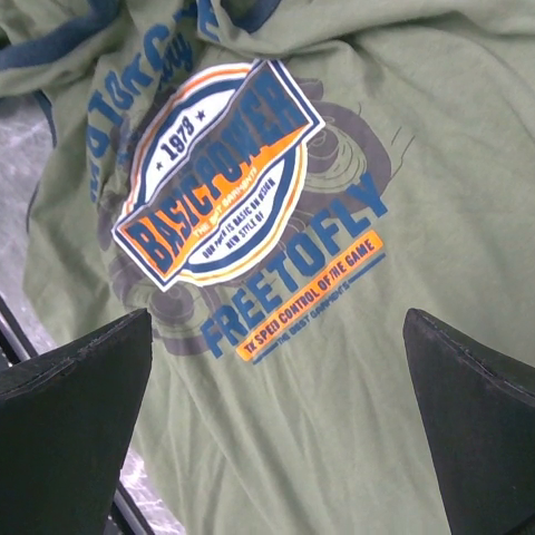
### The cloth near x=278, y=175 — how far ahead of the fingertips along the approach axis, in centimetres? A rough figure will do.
Approx. 14 centimetres.

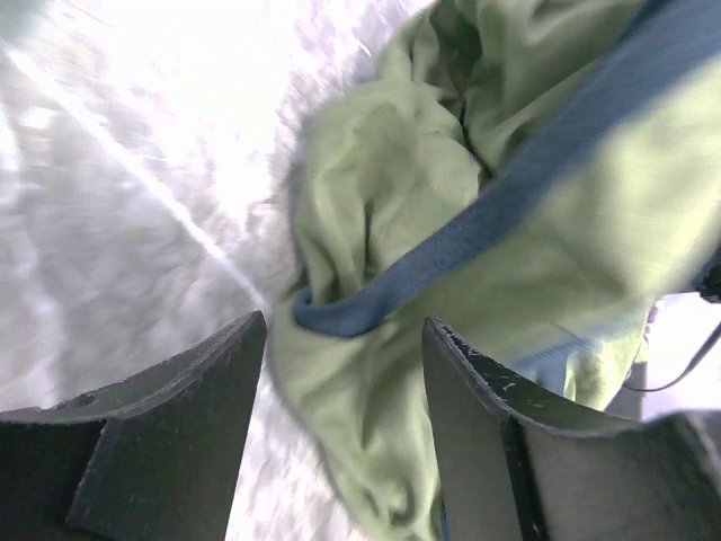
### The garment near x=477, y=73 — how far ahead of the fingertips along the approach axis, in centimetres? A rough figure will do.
Approx. 14 centimetres.

